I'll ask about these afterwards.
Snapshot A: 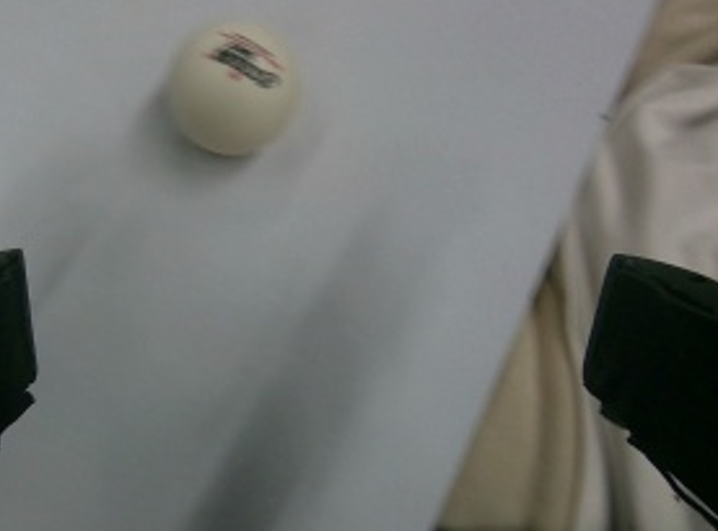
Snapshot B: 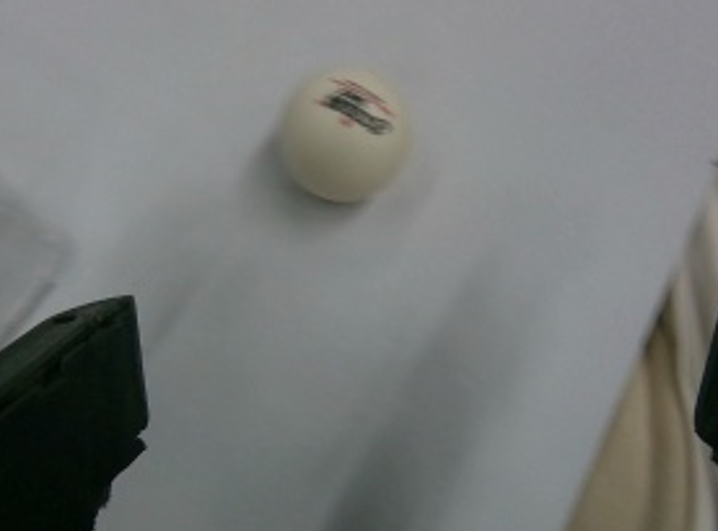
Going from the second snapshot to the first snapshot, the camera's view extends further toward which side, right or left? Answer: Right
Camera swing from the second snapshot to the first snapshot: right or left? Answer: Right
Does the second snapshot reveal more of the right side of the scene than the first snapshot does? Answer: No
